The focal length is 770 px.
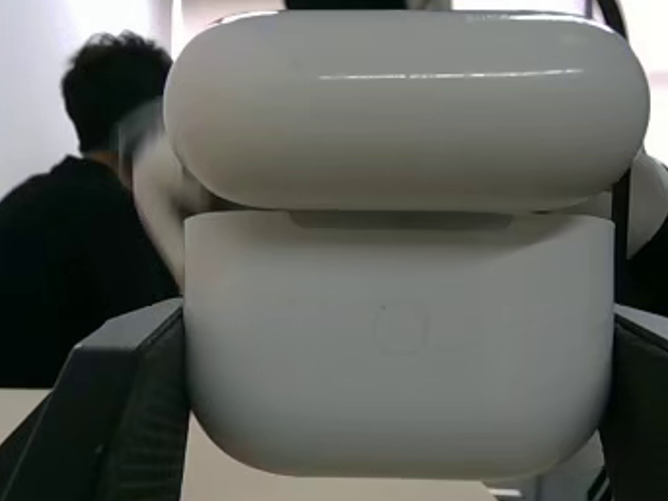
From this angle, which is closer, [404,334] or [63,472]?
[63,472]

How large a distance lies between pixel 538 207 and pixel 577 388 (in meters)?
0.021

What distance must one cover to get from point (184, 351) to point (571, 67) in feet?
0.177

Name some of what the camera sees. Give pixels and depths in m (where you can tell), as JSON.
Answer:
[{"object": "case", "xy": [402, 269], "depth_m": 0.088}, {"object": "seated person", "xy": [76, 266]}]

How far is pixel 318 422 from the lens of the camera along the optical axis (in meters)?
0.086

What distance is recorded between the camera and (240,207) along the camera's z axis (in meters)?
0.090

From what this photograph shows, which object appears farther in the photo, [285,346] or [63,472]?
[285,346]

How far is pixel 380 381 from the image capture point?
87 mm

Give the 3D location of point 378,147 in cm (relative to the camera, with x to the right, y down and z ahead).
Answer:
(0.5, -1.0, 7.9)

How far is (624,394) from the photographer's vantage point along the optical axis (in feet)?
0.291

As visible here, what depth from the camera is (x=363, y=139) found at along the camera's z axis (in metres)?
0.079

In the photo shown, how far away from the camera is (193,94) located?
8.1cm

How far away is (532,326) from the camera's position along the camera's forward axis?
0.086 meters

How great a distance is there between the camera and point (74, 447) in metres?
0.066

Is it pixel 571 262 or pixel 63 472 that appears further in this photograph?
pixel 571 262

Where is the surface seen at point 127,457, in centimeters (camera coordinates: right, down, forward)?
(-1.9, 1.9, 6.9)
